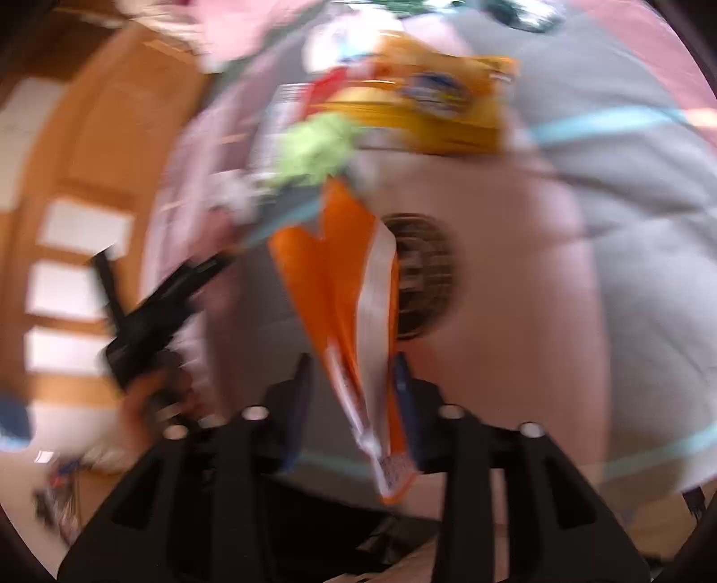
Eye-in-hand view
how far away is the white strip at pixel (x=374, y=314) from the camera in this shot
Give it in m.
0.118 m
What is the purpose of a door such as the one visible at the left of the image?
A door is normally used to close off or give access to a room or space.
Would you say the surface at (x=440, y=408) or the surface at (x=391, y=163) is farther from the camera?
The surface at (x=391, y=163)
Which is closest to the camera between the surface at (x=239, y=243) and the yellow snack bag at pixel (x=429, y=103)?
The yellow snack bag at pixel (x=429, y=103)
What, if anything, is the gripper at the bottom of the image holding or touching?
The gripper is holding an orange object with a pale stripe that resembles a wrapper.
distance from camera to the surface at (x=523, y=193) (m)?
0.126 m
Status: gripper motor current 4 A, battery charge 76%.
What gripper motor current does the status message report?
4 A
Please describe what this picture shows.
The picture shows a black gripper holding an orange object above a pink and grey fabric surface, with a yellow packet and a crumpled green item beyond it, and a second black gripper and a wooden door with pale panes to the left.
